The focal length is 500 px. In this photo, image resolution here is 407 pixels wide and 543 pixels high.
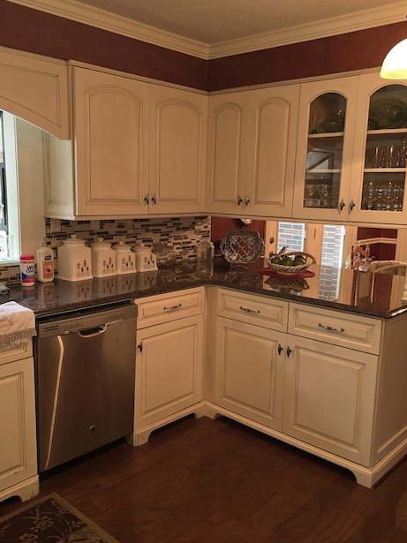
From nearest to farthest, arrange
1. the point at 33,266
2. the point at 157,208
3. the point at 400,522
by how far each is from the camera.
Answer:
1. the point at 400,522
2. the point at 33,266
3. the point at 157,208

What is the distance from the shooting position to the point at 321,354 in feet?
8.73

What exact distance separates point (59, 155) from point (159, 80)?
2.78 ft

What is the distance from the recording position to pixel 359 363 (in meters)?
2.52

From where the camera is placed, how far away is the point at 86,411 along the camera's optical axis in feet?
8.35

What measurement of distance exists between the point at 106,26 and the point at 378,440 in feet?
8.78

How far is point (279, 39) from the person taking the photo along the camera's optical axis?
3.15 meters

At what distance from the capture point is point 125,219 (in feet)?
10.6

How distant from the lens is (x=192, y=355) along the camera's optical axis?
10.3 ft

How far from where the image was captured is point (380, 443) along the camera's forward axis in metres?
2.61

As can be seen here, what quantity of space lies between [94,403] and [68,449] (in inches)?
10.1

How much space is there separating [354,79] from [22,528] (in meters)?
2.82

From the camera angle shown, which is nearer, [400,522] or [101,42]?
[400,522]

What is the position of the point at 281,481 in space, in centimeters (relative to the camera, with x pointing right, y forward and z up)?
(40, 258, -108)

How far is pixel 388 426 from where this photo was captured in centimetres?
266

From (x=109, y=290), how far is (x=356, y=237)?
376cm

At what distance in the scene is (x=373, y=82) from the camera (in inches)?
110

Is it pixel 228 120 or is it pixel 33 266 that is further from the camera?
pixel 228 120

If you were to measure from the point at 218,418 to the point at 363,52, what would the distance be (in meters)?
2.33

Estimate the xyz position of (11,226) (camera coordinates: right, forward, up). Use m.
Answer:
(-1.11, 2.87, 0.26)

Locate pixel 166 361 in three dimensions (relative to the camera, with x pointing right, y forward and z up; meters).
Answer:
(-0.22, 2.96, -0.53)

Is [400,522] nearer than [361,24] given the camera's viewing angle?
Yes

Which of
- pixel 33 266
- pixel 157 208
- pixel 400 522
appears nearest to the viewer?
pixel 400 522
